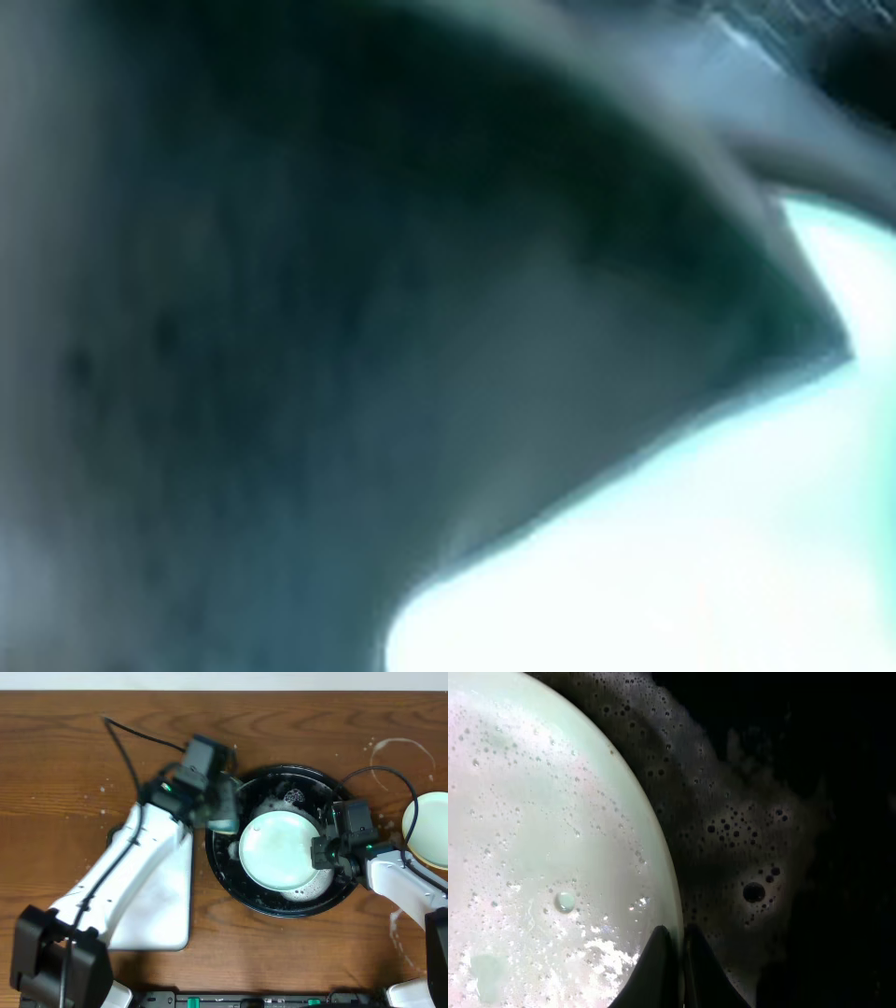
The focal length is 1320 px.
the surface at <695, 22> depth from viewpoint (metres) = 0.29
point-to-point distance the surface at <695, 22>–the surface at <642, 653> (metres) = 0.13
Euclidean distance the surface at <804, 70> to the surface at <797, 439> (metres) = 0.08
camera-to-surface at <642, 653> distance (metres) = 0.28
